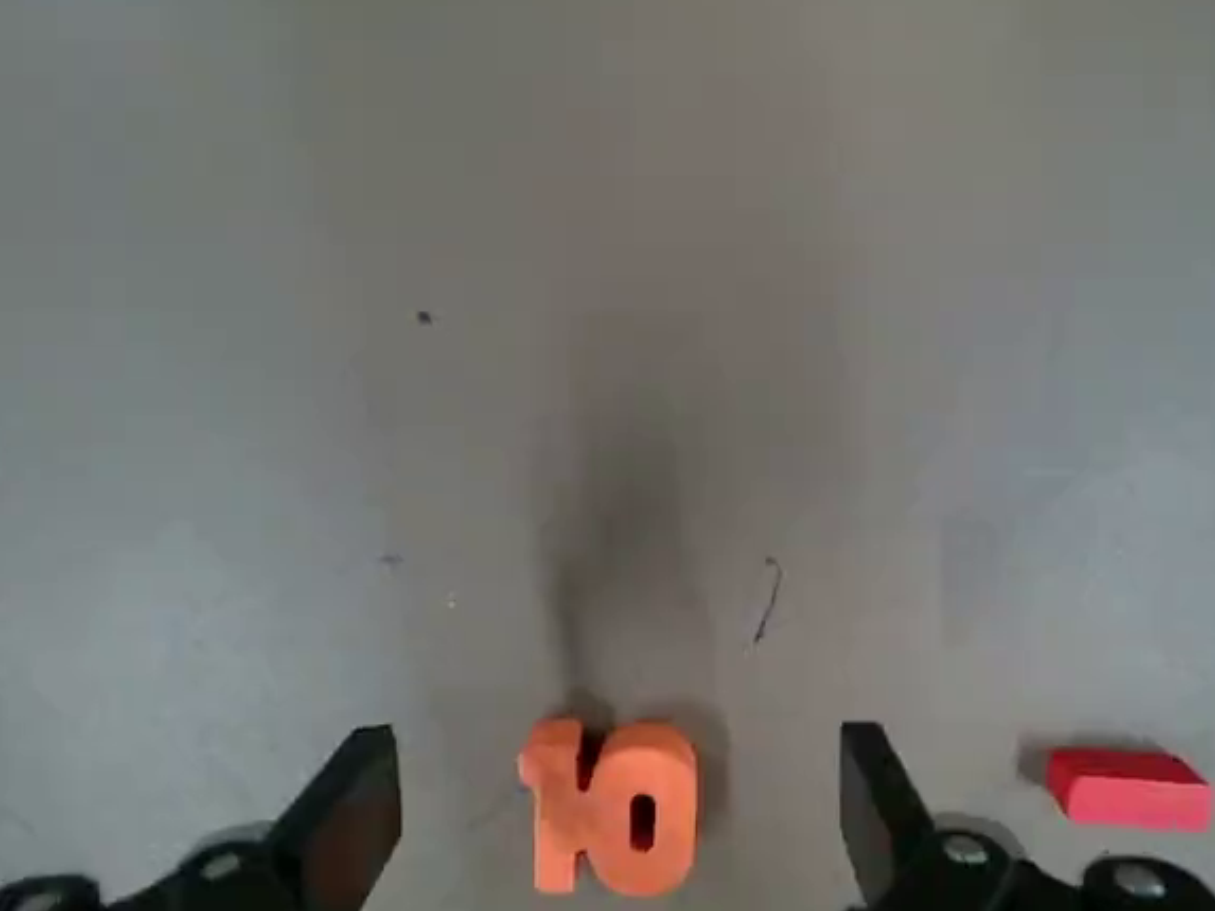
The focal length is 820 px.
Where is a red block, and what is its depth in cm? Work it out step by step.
Position in the image: (1103, 787)
Edge pixels: (1128, 824), (1133, 752)
Span in pixels = √((1133 - 1128)² + (824 - 752)²) = 72 px
Real span ≈ 1.6 cm
Distance from the camera = focal length × real span / span in pixels = 820 × 1.6 / 72 = 18.2 cm
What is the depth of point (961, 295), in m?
0.17
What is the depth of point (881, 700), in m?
0.19
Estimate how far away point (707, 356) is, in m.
0.18
